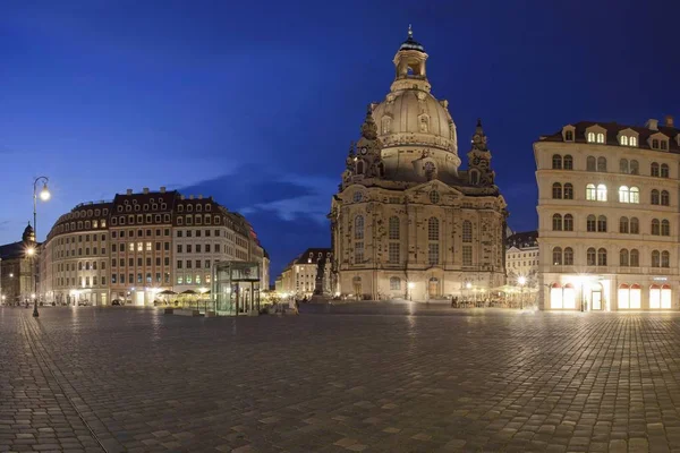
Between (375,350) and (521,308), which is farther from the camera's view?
(521,308)

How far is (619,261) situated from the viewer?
200 ft

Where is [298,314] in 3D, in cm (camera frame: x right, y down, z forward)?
(-337, 716, 5416)

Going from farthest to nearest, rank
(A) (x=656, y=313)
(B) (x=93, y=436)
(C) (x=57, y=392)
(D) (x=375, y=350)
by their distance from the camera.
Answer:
(A) (x=656, y=313), (D) (x=375, y=350), (C) (x=57, y=392), (B) (x=93, y=436)

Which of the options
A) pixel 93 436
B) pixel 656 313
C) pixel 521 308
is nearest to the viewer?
pixel 93 436

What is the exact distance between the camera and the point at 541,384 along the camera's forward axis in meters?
12.6

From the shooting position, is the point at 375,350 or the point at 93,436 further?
the point at 375,350

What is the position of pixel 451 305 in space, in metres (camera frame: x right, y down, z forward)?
(12.49, 8.81, 74.31)

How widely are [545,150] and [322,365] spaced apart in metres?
49.6

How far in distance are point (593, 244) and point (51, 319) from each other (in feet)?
150

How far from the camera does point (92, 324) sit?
37250 mm

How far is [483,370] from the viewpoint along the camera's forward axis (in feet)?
47.5

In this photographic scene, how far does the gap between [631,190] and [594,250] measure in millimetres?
6916

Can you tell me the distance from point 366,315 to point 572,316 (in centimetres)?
1753

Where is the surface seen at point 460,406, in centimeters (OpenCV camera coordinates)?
(189, 281, 1039)

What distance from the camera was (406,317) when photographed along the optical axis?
47.6 meters

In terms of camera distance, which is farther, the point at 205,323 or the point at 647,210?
the point at 647,210

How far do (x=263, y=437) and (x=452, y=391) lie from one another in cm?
447

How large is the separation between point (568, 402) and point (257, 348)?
11.6 m

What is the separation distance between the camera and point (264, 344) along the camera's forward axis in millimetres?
21719

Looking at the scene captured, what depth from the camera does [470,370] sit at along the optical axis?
47.6ft

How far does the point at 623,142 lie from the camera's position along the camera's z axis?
2458 inches

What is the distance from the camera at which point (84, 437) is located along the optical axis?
8570mm
